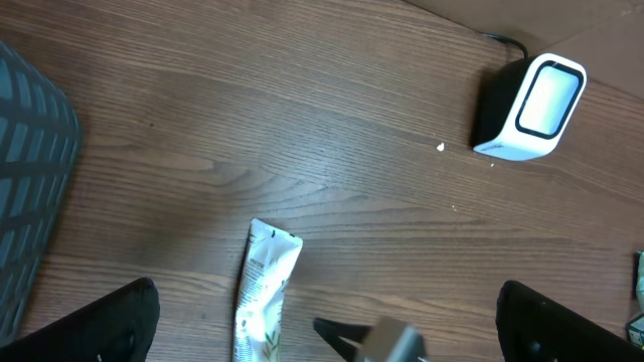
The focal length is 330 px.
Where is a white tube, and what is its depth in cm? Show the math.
Pixel: (274, 245)
Endpoints: (239, 289), (283, 296)
Apparent span = √((283 - 239)² + (296 - 289)²) = 45 px
Real span ≈ 4.6 cm
Depth = focal length · real span / apparent span = 330 · 4.6 / 45 = 33.7 cm
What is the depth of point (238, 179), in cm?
36.6
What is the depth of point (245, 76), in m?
0.36
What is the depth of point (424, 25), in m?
0.43
